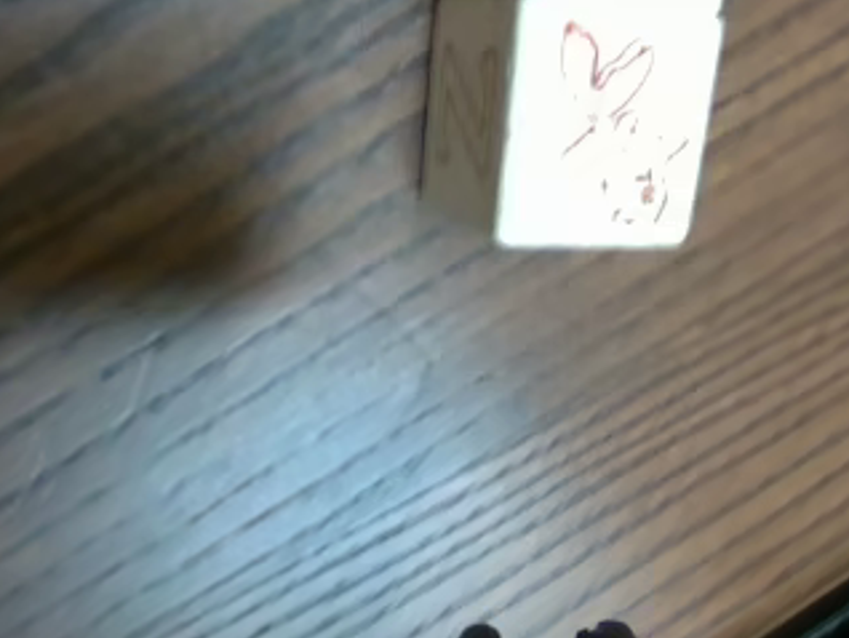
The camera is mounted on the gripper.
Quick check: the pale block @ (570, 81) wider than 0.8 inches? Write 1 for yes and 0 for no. 1
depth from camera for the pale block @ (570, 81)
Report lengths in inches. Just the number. 4.2
